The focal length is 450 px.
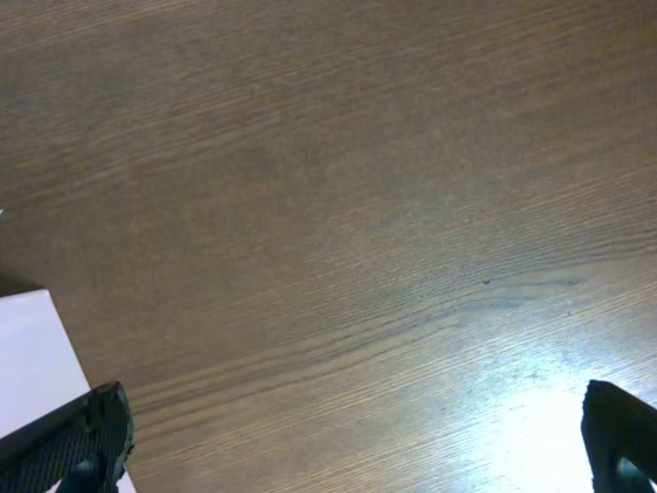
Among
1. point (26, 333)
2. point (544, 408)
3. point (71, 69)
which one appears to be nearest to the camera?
point (26, 333)

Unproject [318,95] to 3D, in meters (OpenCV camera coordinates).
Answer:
(-0.007, -0.106, 0.311)

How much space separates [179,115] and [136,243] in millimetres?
91

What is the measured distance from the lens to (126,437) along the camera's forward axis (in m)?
0.096

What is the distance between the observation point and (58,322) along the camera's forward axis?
298 millimetres

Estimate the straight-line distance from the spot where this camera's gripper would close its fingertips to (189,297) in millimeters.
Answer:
234

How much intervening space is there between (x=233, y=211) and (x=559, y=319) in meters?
0.250

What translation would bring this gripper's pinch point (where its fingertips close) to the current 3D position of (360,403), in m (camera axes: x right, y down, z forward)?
(0.020, 0.077, 0.220)

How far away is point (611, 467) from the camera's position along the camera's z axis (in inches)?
3.25

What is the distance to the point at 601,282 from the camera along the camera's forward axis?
326mm

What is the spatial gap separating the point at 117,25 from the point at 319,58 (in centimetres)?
13.8

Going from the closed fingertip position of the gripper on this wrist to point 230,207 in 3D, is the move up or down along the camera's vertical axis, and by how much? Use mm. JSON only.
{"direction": "up", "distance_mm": 61}

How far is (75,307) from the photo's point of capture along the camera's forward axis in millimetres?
302

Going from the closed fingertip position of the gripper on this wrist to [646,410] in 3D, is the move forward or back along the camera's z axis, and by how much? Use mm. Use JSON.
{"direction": "back", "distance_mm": 19}

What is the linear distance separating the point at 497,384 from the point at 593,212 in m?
0.147

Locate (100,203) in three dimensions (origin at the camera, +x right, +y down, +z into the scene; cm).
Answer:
(-15.3, -2.9, 30.3)

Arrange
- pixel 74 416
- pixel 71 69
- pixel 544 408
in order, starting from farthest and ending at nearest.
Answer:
pixel 544 408 → pixel 71 69 → pixel 74 416

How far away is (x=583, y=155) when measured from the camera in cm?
32.4

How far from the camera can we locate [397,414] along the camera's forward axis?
1.040 feet

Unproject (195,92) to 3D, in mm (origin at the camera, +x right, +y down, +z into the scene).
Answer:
(-91, -105, 306)

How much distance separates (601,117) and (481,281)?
0.155 meters

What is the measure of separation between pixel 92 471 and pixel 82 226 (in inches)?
10.04

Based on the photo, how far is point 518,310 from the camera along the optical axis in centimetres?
32.2

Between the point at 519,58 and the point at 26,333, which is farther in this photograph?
the point at 519,58

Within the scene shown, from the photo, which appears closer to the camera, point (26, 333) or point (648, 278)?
point (26, 333)

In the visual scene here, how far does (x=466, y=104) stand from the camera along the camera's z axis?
0.318m
